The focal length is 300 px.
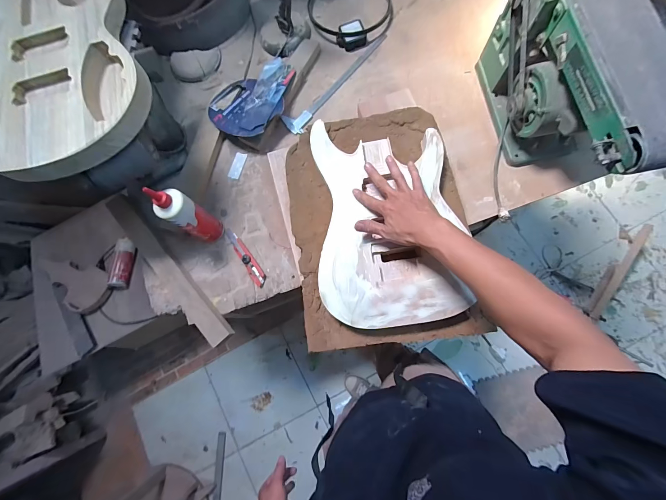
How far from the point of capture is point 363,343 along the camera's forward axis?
22.53 inches

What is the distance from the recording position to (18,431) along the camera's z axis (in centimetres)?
101.8

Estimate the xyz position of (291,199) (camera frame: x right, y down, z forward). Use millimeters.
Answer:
(-92, -111, 660)

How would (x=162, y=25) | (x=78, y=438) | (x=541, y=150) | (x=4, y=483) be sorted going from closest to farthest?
1. (x=541, y=150)
2. (x=162, y=25)
3. (x=4, y=483)
4. (x=78, y=438)

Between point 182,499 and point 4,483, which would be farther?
point 182,499

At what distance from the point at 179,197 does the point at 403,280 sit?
18.67 inches

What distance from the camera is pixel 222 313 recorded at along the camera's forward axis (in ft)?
2.378

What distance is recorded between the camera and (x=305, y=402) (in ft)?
4.332

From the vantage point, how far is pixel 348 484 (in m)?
0.322

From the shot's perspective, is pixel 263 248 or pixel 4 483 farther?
pixel 4 483

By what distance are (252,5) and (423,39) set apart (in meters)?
0.532

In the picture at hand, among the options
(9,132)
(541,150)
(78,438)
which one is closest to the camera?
(9,132)

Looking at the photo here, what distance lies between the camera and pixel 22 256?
134.9cm

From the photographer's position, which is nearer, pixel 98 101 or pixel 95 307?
pixel 98 101

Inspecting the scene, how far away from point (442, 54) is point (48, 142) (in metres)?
0.896

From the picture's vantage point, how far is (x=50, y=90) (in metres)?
0.535

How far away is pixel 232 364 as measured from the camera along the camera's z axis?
4.530 ft

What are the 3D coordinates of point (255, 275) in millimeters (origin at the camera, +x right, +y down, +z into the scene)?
(-191, 63, 736)

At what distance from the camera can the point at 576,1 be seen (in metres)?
0.503

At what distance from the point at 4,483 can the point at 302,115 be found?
4.833ft

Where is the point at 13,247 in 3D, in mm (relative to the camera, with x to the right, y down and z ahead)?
(-1410, -10, 1321)

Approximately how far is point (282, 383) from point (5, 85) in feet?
4.146

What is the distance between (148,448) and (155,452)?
0.040 meters
